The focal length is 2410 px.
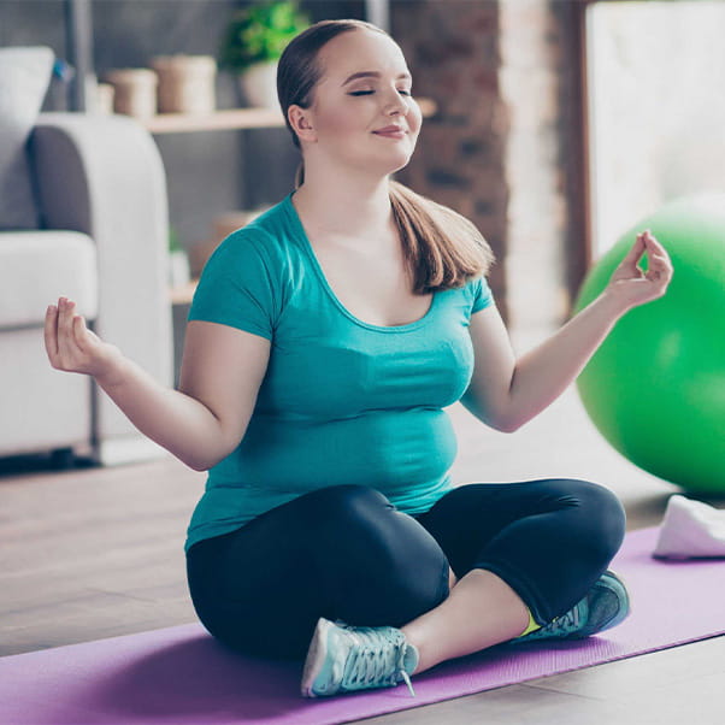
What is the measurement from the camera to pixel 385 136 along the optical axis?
2.76 metres

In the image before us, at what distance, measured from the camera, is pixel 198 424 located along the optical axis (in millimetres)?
2577

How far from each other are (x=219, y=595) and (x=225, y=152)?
5056mm

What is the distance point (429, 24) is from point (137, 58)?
1.04 metres

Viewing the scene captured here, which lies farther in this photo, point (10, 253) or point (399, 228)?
point (10, 253)

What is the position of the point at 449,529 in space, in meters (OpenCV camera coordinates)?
(0.10, 0.20, 2.89)

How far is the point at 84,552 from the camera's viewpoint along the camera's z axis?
392 cm

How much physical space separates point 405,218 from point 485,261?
0.14 m

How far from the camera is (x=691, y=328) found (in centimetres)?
387

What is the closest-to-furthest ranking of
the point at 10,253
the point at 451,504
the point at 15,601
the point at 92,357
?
1. the point at 92,357
2. the point at 451,504
3. the point at 15,601
4. the point at 10,253

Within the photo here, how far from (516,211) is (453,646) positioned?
5.13 meters

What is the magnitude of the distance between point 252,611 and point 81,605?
74 cm

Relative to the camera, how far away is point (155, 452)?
5.25 meters

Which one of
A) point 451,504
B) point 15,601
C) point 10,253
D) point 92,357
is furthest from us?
point 10,253

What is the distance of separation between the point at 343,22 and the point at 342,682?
0.80 m

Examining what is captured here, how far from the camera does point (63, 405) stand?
499cm

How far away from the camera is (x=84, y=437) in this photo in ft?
16.6

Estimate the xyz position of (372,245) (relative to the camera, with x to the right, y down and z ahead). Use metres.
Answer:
(0.01, -0.14, 2.90)

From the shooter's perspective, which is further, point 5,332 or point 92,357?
point 5,332

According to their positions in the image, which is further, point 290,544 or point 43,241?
point 43,241

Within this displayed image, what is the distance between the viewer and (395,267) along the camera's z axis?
2.90 m

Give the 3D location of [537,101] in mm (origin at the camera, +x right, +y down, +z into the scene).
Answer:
(564, -839, 7762)

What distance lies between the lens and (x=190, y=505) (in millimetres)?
4463
